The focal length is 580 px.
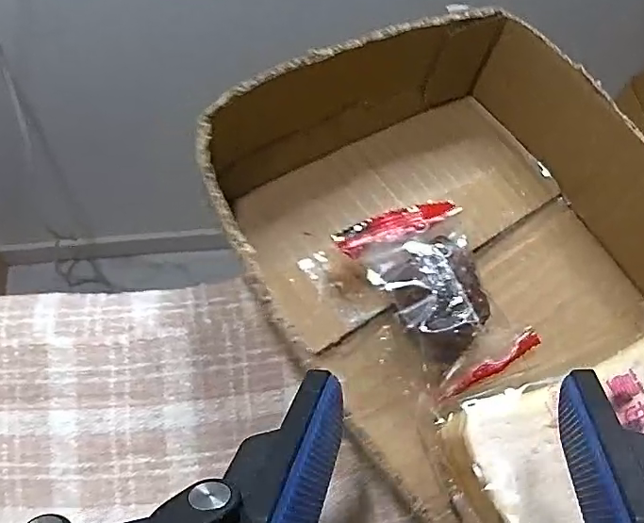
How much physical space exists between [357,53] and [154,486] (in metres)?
0.189

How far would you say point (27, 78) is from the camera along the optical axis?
0.587 meters

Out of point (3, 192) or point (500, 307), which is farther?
point (3, 192)

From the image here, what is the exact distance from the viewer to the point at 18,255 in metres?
0.906

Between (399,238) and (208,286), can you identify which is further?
(208,286)

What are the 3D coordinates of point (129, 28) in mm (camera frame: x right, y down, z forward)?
(-213, -237, 556)

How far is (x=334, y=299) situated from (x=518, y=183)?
112 millimetres

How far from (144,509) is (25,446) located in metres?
0.054

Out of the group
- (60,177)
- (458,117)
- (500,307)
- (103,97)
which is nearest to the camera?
(500,307)

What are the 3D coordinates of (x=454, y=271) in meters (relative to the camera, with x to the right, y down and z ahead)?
(0.050, 0.004, 0.215)

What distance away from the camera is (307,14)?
573 mm

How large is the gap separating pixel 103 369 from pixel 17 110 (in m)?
0.548

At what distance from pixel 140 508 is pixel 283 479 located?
14.0 cm

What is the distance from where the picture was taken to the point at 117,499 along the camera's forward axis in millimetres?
198

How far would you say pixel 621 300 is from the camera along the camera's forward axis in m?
0.252

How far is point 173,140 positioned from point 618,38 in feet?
1.953

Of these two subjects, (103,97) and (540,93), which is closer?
(540,93)

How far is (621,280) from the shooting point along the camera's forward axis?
0.257 m

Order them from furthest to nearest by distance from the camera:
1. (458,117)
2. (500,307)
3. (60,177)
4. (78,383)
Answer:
(60,177) → (458,117) → (500,307) → (78,383)

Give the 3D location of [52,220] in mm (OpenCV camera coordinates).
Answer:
(-428, -58, 840)

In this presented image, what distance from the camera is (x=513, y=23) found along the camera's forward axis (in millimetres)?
250

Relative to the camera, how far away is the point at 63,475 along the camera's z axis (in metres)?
0.199

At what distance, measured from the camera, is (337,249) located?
0.810 feet
